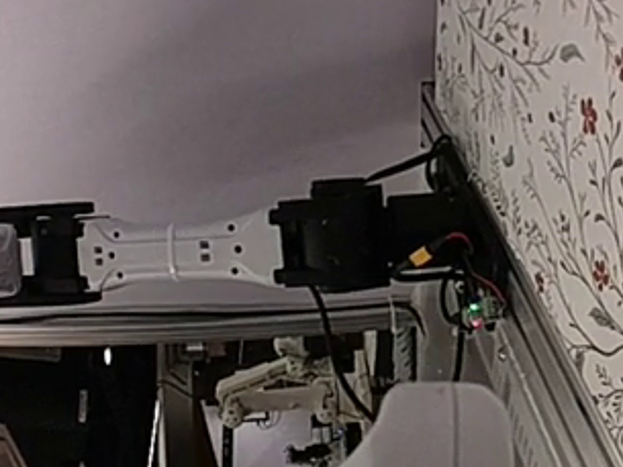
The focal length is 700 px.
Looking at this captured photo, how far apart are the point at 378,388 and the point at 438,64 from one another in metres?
0.911

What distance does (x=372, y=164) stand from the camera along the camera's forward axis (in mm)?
779

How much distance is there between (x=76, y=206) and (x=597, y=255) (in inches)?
17.86

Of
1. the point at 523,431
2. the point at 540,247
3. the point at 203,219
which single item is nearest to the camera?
the point at 540,247

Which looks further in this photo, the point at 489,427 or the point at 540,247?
the point at 540,247

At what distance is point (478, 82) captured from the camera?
1.660 feet

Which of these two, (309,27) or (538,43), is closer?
(538,43)

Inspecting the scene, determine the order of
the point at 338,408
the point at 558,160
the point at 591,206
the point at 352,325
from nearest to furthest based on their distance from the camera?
the point at 591,206 → the point at 558,160 → the point at 352,325 → the point at 338,408

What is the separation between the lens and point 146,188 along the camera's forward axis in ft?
2.586

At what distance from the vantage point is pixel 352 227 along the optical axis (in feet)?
1.728

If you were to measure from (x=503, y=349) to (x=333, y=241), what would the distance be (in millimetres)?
149

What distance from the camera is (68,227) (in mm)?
591

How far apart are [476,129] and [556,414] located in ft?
0.774

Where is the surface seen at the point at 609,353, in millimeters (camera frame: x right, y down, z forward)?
(141, 61, 311)

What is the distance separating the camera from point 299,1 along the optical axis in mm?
673

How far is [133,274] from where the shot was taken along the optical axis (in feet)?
1.913

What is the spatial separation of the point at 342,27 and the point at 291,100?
0.098 meters

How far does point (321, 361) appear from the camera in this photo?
146.3 cm

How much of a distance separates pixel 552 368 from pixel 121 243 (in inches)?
14.23

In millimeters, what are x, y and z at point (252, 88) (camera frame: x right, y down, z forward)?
(-64, -152, 725)

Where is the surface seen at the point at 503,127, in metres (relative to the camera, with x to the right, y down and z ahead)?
(0.130, -0.071, 0.458)

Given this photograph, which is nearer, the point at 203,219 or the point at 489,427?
the point at 489,427

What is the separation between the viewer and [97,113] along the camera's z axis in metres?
0.736
